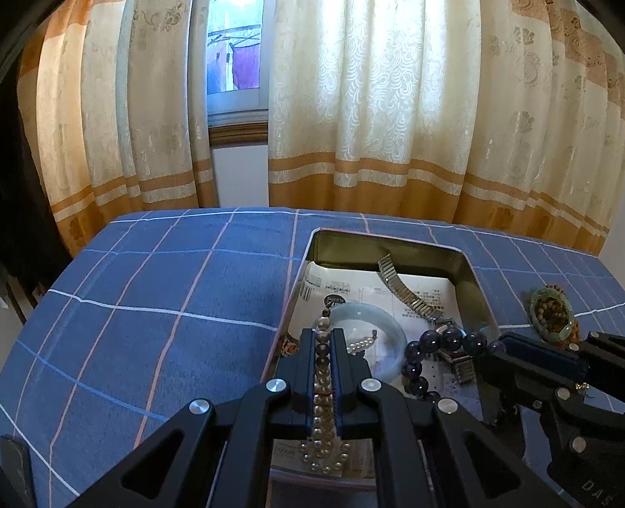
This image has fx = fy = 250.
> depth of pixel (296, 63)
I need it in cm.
46.4 centimetres.
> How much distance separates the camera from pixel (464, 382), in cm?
14.4 centimetres.
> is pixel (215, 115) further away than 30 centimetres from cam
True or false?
True.
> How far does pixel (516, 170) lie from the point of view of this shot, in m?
0.567 metres.
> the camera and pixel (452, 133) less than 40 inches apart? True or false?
True.
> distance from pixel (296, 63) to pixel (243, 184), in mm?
401 millimetres.
